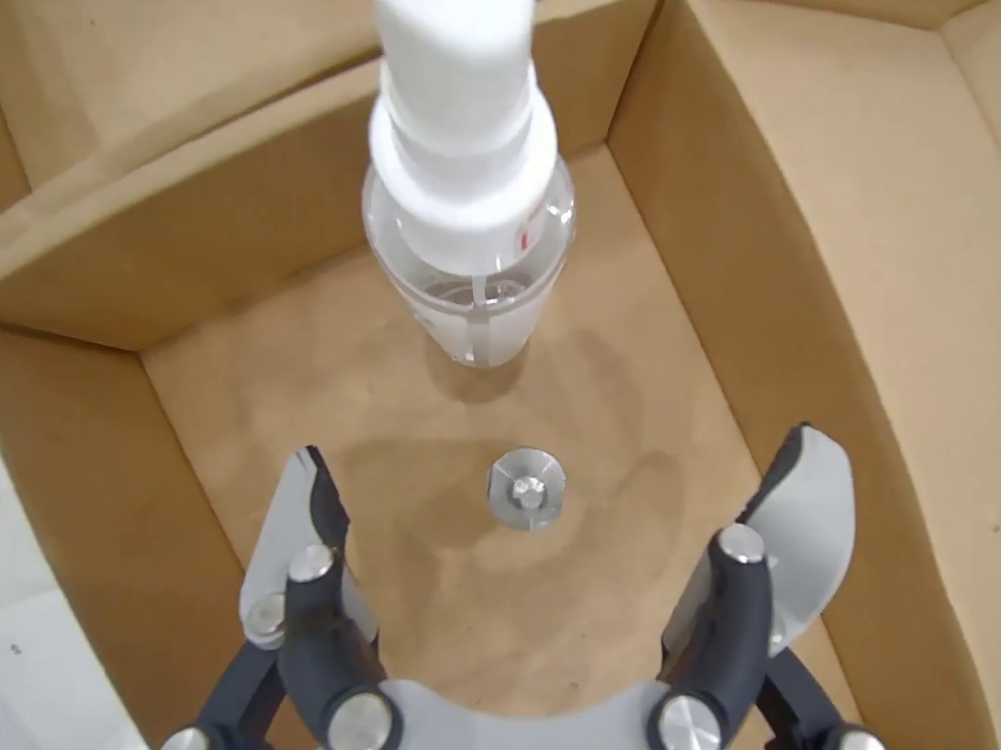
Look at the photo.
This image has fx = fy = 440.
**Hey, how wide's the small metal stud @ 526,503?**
3.1 cm

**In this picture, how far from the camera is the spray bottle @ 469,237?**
6.6 cm

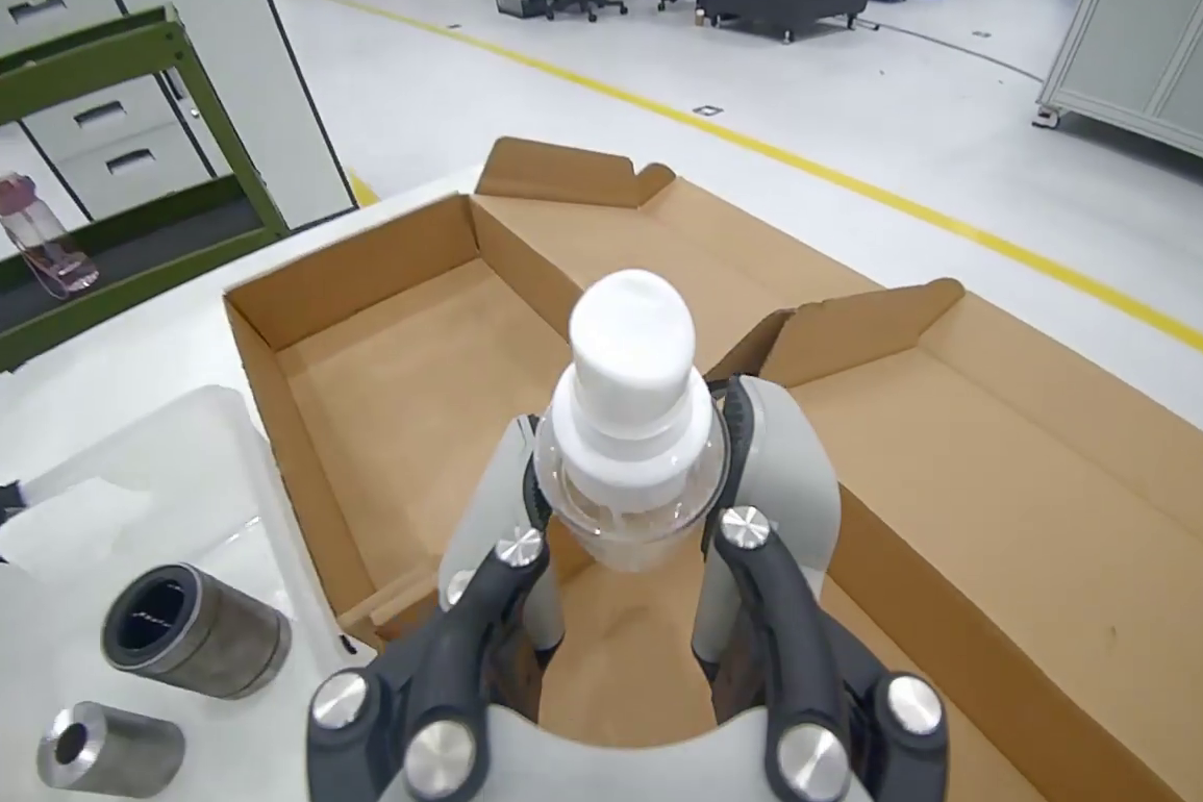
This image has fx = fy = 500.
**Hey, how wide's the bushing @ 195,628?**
5.5 cm

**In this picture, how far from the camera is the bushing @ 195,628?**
21.7 cm

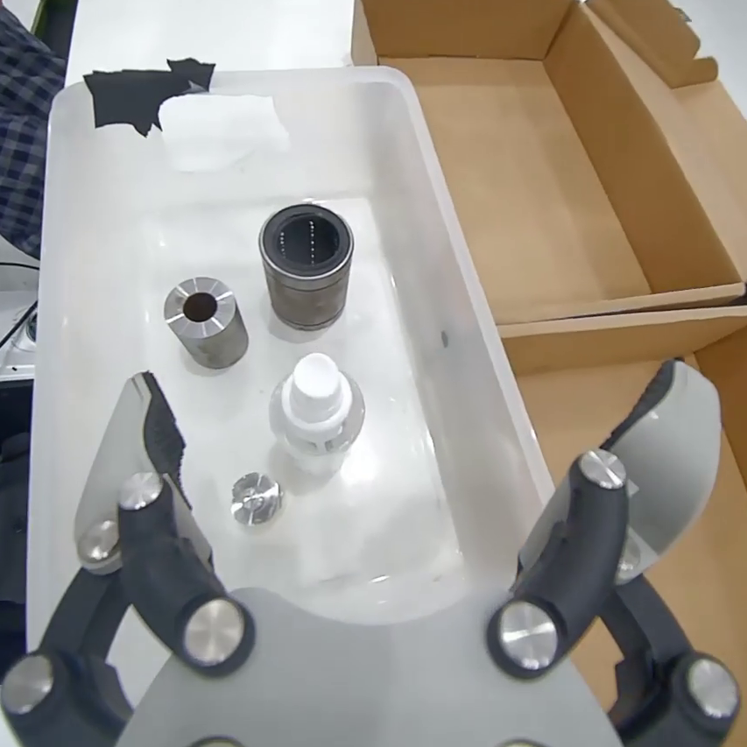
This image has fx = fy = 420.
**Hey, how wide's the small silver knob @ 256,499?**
2.3 cm

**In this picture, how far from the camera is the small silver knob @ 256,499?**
20.2 cm

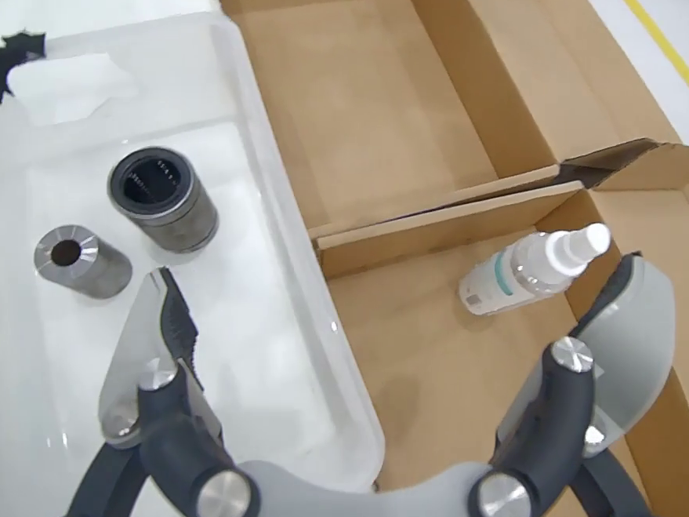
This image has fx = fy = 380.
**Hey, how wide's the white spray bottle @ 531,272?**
4.0 cm

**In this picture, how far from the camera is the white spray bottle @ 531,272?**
21.7 cm

